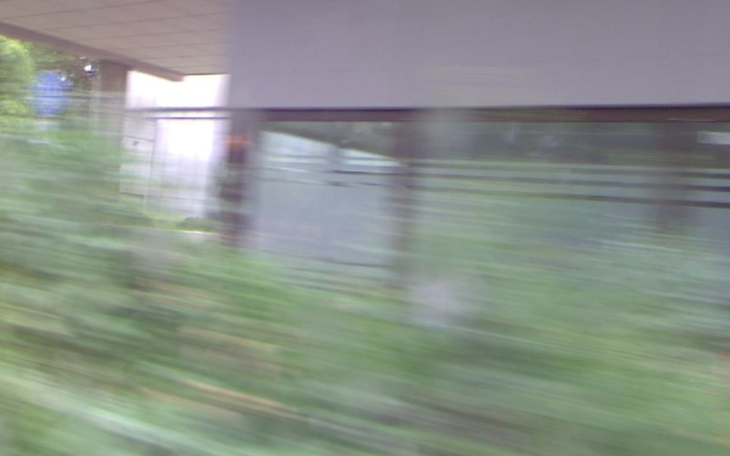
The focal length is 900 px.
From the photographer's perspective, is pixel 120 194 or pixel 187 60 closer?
pixel 120 194

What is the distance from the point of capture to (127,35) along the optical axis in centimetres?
2216

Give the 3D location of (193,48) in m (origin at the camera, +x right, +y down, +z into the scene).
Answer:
(-4.53, -4.57, 23.28)

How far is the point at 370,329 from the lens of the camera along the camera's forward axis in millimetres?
3233

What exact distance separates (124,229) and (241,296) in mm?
1495

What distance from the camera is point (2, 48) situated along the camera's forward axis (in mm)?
28409

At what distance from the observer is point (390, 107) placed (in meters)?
9.47

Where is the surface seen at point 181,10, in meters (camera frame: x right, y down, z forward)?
(-3.96, -4.53, 18.91)

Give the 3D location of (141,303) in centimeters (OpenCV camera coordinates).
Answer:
(-101, 33, 396)

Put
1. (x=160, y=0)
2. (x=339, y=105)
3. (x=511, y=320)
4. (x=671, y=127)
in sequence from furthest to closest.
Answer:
(x=160, y=0) → (x=339, y=105) → (x=671, y=127) → (x=511, y=320)

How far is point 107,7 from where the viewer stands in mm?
19079

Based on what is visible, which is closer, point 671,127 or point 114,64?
point 671,127

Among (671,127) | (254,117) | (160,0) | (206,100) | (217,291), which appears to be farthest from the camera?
(206,100)

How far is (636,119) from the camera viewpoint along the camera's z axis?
8.40 meters

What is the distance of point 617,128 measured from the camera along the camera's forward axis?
956 centimetres

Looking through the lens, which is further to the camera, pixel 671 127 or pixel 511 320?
pixel 671 127

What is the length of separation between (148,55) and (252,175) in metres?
15.7

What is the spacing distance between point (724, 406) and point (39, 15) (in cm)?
1902

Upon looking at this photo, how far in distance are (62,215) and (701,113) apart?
5920 mm

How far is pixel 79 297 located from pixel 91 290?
10 cm

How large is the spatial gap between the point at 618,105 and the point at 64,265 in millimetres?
6199

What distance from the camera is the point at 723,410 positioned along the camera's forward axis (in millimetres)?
4561

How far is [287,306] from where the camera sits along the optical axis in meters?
3.22
